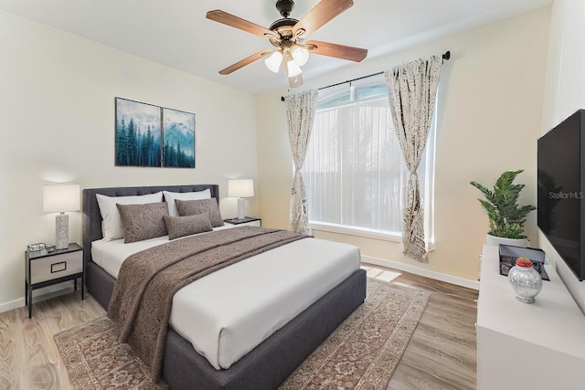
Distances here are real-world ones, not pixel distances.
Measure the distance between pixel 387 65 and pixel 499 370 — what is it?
3327 mm

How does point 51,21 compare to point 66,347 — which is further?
point 51,21

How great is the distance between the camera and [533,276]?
1.28 metres

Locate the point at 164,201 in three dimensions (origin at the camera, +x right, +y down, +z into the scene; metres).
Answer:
(-1.65, 0.08, 3.25)

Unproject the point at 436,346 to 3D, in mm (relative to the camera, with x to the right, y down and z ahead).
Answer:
(1070, 1128, 1867)

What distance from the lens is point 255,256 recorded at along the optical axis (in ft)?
6.98

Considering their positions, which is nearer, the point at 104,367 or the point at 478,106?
the point at 104,367

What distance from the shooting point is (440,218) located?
3.00 meters

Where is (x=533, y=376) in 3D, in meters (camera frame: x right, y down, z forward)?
(0.95, 0.72, 0.99)

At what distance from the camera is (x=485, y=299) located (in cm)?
136

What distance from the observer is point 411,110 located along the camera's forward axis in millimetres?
3004

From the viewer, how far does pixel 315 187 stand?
4176 mm

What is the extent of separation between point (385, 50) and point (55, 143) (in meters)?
3.91

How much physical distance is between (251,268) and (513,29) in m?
3.39

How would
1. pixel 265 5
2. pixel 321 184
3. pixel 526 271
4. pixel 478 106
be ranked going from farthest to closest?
pixel 321 184
pixel 478 106
pixel 265 5
pixel 526 271

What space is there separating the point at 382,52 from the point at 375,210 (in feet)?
6.80

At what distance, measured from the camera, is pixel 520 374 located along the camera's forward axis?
101 centimetres

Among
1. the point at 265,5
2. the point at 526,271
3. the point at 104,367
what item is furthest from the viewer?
the point at 265,5

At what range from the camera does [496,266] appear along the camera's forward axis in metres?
1.80

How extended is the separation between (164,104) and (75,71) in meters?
0.94

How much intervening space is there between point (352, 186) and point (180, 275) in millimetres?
2729

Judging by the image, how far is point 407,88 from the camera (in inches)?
119

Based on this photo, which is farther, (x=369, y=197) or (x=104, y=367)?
(x=369, y=197)
